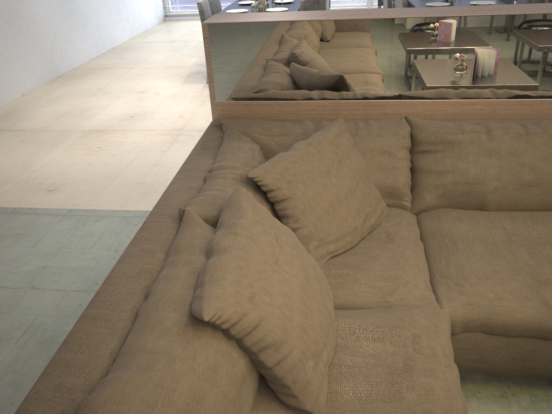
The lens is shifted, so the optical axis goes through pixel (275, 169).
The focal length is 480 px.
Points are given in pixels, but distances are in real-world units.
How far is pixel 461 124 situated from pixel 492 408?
922mm

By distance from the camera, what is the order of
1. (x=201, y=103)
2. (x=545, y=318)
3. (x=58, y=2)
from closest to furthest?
(x=545, y=318), (x=201, y=103), (x=58, y=2)

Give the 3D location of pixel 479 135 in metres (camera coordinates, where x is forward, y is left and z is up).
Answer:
(1.66, -0.71, 0.12)

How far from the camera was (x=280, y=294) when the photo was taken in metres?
1.04

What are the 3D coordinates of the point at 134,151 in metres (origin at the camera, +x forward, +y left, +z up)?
(3.29, 0.98, 0.12)

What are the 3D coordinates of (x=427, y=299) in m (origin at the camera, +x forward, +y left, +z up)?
(1.33, -0.42, -0.36)

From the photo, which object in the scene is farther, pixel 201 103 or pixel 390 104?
pixel 201 103

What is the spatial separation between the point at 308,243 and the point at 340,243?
11cm

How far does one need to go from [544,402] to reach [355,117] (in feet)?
3.81

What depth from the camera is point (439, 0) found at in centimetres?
460

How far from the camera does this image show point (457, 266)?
1.42 meters

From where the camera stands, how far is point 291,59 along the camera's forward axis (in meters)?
1.89

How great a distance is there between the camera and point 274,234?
1.17 meters

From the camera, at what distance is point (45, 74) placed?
5.03 metres

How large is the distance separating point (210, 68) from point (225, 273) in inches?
45.2

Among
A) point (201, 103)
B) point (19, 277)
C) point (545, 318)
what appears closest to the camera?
point (545, 318)

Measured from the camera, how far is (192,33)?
281 inches

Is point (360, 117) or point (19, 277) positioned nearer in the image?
point (360, 117)

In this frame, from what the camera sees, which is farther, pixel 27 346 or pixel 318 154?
pixel 27 346

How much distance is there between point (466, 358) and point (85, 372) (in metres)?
1.02

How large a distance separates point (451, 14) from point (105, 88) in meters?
3.80

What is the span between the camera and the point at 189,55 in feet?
19.2

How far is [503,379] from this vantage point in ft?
4.99
